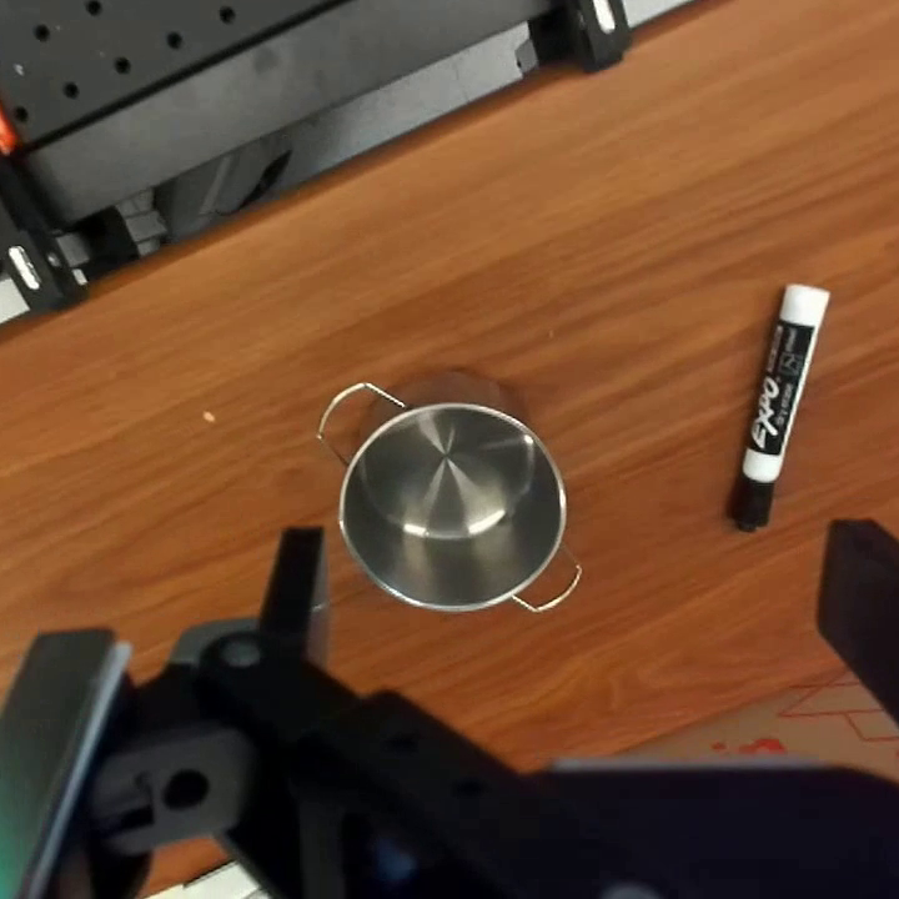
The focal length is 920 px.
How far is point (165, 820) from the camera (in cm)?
10.4
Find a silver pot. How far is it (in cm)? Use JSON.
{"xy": [452, 506], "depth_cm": 46.0}
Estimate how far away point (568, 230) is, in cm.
42.2
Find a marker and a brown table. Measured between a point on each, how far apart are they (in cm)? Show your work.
Marker: pixel (781, 387), depth ~ 43.8 cm
Brown table: pixel (682, 187), depth ~ 41.6 cm
Difference across the image ~ 10.4 cm
Depth difference = 43.8 - 41.6 = 2.2 cm
Straight-line distance = sqrt(difference across the image**2 + depth difference**2) = sqrt(10.4**2 + 2.2**2) = 10.6 cm
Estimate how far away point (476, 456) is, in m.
0.451
